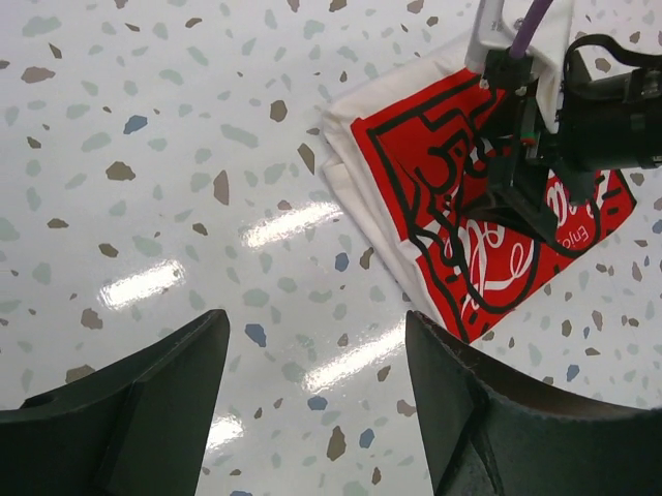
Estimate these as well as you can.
Prompt: i need the depth for the surface at 365,99
Measure in centimeters. A rough figure will do. Reply in plain English.
Response: About 32 cm from the camera.

Prompt: Please tell me the depth of the surface at 316,370 as seen from the camera. Measure in centimeters. A rough figure will do. Reply in plain English.
Response: Approximately 32 cm.

Prompt: Find which of the surface at 491,322 and the surface at 6,149 lies farther from the camera. Reply in plain English.
Response: the surface at 491,322

Prompt: What's the camera depth reading for the surface at 328,395? Measure in centimeters. A rough figure will do. Reply in plain English.
Response: 32 cm or so.

Prompt: Find the distance between the surface at 173,37 and the camera. Measure in centimeters. A rough figure will do. Reply in plain English.
Response: Somewhere near 31 cm.

Prompt: what depth is the surface at 187,48 at
Measure in centimeters. A rough figure will do. Reply in plain English.
Response: The surface at 187,48 sits about 32 cm away.

Prompt: Compute the norm of the vector from the surface at 365,99 to the surface at 328,395. Measure in centimeters. A rough figure will do. Reply in plain English.
Response: Close to 24 cm.

